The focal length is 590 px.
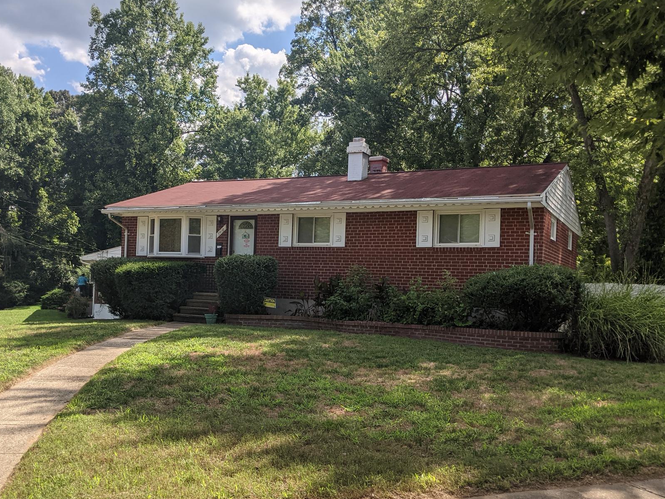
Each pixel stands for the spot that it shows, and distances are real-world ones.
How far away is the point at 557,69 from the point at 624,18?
134 cm

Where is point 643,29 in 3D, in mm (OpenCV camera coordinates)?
(3231, -2289, 6367)

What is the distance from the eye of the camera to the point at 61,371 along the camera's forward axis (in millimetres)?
8520

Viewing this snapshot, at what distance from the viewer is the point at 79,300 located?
24.3 metres

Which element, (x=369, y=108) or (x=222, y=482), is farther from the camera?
(x=369, y=108)

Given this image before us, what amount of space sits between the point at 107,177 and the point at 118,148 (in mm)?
2025

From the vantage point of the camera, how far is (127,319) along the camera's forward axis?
16437 millimetres

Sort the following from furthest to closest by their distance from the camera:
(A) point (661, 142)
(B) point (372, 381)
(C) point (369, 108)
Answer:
1. (C) point (369, 108)
2. (B) point (372, 381)
3. (A) point (661, 142)

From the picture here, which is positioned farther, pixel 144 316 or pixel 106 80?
pixel 106 80

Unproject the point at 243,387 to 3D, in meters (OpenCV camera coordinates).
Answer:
(-1.16, 1.80, 7.56)

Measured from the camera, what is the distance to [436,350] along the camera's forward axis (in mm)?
11008

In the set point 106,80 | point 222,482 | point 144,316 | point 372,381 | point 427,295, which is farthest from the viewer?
point 106,80

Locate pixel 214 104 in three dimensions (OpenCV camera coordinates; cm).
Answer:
(-825, -1005, 4075)

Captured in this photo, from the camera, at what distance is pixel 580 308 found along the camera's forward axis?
40.1ft

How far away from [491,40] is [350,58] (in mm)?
16916

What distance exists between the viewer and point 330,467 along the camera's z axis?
194 inches

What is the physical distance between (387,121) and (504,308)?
17.6 meters

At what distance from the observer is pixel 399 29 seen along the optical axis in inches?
828

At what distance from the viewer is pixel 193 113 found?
39.5 meters

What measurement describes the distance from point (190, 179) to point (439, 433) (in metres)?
34.7

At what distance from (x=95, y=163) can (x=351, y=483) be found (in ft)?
133

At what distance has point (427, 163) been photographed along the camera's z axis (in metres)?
27.0

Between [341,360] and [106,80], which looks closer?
[341,360]
